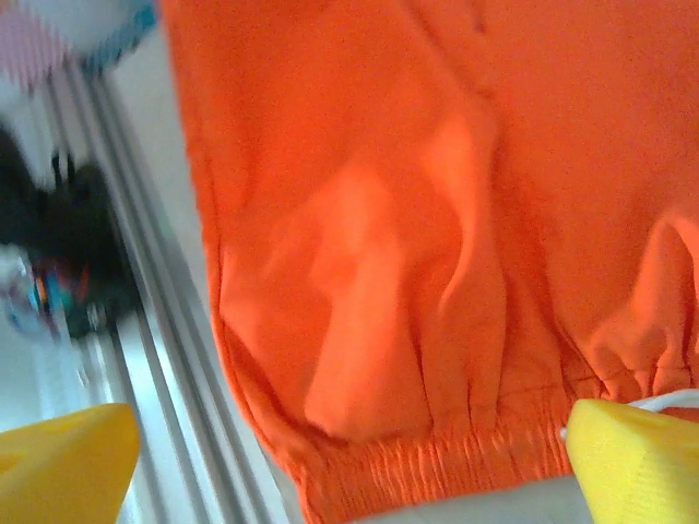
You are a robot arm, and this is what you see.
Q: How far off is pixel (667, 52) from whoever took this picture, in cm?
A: Roughly 24.8 cm.
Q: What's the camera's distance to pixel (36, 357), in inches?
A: Roughly 15.1 in.
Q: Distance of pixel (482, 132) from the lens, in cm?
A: Roughly 26.9 cm.
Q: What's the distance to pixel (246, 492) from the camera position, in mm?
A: Roughly 266 mm.
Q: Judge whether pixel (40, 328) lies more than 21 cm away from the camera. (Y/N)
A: Y.
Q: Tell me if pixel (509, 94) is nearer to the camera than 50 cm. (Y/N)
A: Y.
